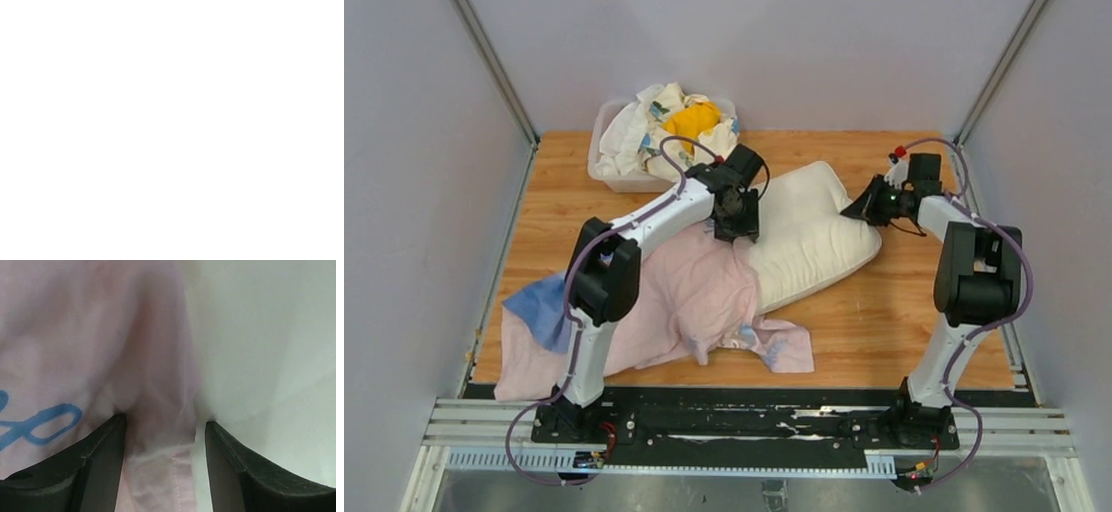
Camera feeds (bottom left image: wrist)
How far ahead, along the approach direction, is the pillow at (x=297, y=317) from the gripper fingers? 0.017 metres
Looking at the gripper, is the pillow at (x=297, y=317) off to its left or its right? right
